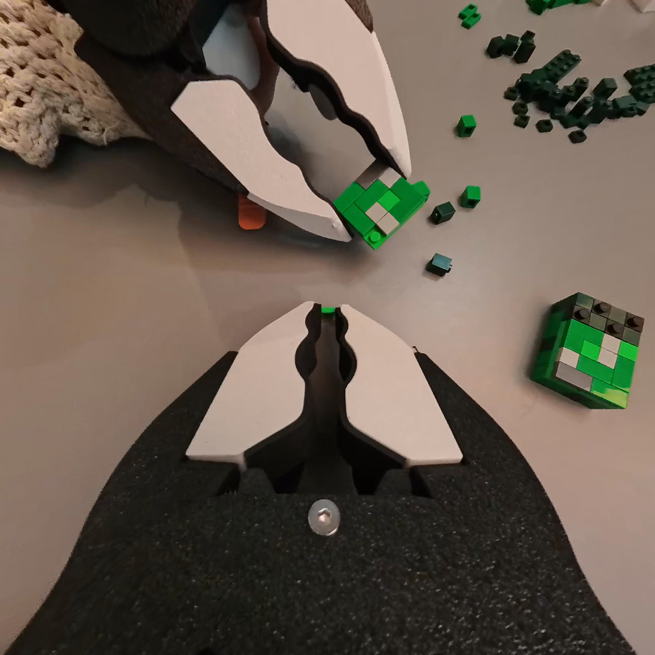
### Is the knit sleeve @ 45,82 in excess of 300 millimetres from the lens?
no

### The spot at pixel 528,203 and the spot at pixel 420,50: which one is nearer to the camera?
the spot at pixel 528,203

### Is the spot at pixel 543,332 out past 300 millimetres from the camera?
no

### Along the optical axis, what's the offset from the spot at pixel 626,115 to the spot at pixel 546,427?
-59 millimetres

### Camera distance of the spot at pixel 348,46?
108 millimetres

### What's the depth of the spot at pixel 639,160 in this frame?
186 millimetres

